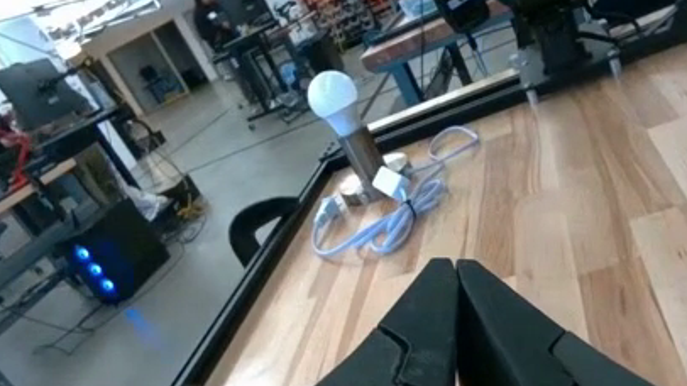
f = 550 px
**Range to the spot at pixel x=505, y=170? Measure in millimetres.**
It's 565 mm away.

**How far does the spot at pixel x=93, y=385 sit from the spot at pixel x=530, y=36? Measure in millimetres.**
It's about 2808 mm.

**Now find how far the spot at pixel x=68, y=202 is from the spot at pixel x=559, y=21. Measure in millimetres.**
About 3856 mm, straight-line.

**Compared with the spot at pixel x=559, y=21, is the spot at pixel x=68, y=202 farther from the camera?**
Yes

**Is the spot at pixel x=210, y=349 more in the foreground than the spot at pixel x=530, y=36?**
Yes

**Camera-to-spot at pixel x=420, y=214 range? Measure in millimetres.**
Roughly 568 mm.

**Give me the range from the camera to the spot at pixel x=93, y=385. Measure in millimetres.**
Looks like 2823 mm.

